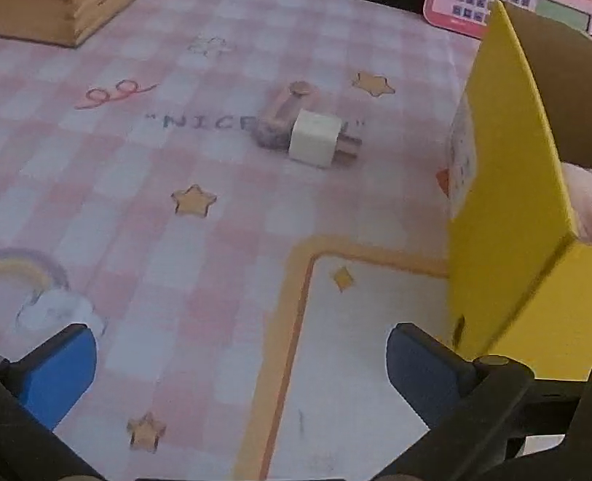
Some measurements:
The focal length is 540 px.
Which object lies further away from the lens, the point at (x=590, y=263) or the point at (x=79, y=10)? point at (x=79, y=10)
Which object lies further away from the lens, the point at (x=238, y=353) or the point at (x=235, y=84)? point at (x=235, y=84)
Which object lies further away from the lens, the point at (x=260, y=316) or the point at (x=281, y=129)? point at (x=281, y=129)
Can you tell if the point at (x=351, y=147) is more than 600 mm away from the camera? no
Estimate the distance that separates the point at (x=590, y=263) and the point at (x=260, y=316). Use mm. 156
